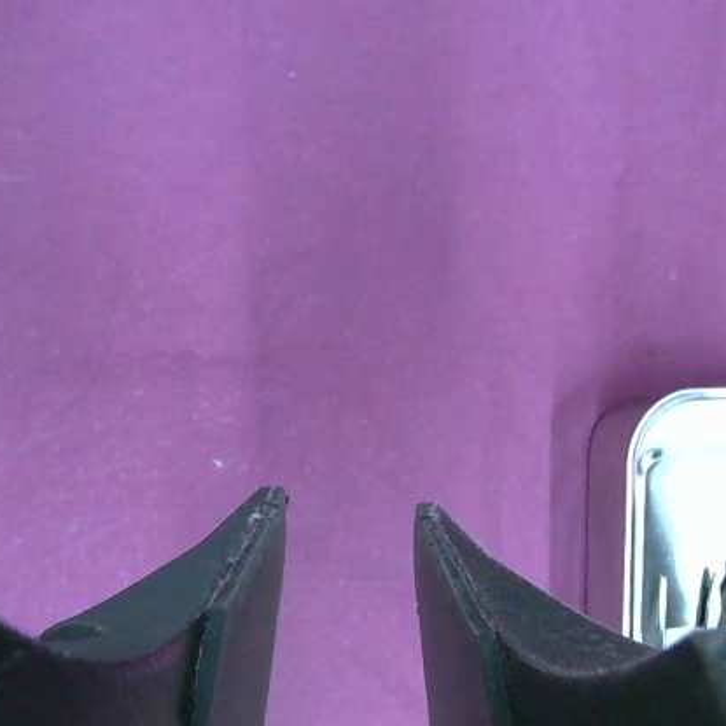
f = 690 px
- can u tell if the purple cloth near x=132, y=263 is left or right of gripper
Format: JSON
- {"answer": "left"}
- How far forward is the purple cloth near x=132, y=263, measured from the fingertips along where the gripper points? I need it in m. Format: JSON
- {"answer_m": 0.141}
